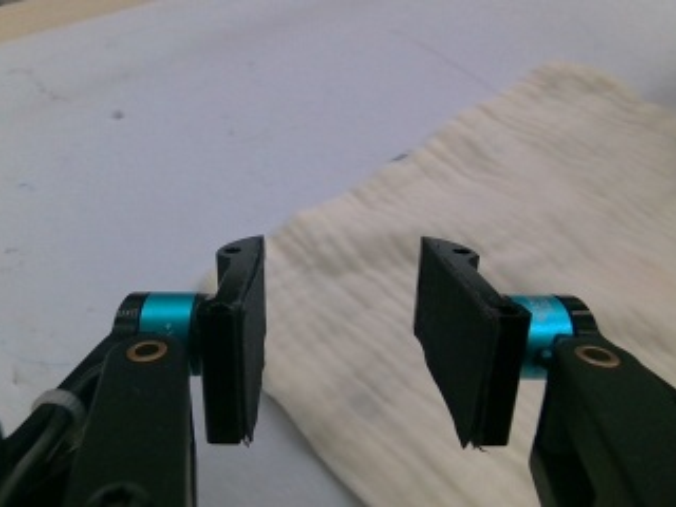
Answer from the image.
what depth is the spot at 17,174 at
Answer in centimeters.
Maybe 19.2 centimeters.

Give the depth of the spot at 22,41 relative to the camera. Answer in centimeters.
Estimated at 24.7 centimeters.

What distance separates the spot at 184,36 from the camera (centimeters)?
The camera is 27.3 centimeters from the spot at 184,36.

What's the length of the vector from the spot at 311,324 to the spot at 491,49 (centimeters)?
24.4 centimeters

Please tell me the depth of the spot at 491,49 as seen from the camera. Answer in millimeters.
316 millimeters or so.

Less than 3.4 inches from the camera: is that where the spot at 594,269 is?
No.

